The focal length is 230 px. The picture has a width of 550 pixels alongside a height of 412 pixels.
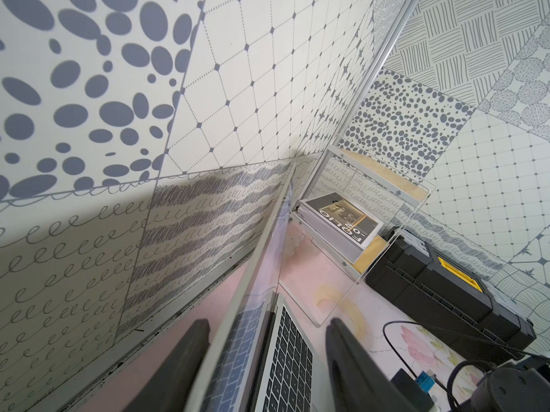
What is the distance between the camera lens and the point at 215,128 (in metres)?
0.27

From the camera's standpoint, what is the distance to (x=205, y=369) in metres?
0.08

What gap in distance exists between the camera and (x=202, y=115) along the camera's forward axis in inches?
9.30

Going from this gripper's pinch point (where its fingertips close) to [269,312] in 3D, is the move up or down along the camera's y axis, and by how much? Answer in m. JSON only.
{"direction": "down", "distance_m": 0.097}

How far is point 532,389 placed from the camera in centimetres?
26.1

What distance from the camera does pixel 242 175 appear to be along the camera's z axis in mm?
395

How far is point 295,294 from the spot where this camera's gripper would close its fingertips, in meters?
0.53

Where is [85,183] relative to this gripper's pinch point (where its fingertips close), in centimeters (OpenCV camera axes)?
(-14.1, -6.4, 7.5)

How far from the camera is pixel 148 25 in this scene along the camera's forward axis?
14.9 centimetres

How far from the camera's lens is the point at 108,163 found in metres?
0.18

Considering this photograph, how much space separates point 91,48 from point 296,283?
0.60 metres

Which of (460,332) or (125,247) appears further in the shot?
(460,332)

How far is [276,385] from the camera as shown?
0.931 ft

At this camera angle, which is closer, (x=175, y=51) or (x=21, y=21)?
(x=21, y=21)

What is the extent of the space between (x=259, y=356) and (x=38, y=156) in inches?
11.02

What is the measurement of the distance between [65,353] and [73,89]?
280 mm

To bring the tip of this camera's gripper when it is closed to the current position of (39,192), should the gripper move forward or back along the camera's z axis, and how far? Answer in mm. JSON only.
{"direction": "forward", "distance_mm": 52}

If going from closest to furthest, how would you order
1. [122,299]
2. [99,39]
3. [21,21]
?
1. [21,21]
2. [99,39]
3. [122,299]

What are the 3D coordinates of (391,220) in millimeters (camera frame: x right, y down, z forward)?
(452, 51, 917)

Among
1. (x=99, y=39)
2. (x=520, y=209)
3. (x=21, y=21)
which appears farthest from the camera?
(x=520, y=209)

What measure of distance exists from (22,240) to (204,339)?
16.5 cm

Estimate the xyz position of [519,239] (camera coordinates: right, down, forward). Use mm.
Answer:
(787, 99, 772)

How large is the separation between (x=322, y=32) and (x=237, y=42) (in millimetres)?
205

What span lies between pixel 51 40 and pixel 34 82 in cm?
2.3

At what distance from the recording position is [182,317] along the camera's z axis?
410mm

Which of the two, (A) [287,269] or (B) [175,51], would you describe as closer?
(B) [175,51]

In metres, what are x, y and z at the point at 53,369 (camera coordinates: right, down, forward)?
(-0.251, 0.173, 0.257)
